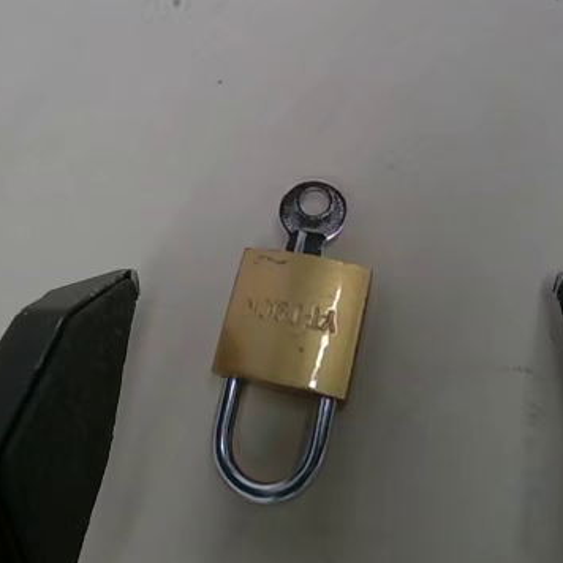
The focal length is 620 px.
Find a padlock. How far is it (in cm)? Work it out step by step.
Pixel: (298, 302)
Edges: (253, 500), (323, 181)
Size in pixels = sqrt((323 - 253)^2 + (500 - 181)^2) = 327 px
True size ≈ 5.6 cm
Depth = focal length * true size / size in pixels = 620 * 5.6 / 327 = 10.6 cm
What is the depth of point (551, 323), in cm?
10.1
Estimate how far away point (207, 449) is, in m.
0.102
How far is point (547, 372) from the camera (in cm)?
9.9
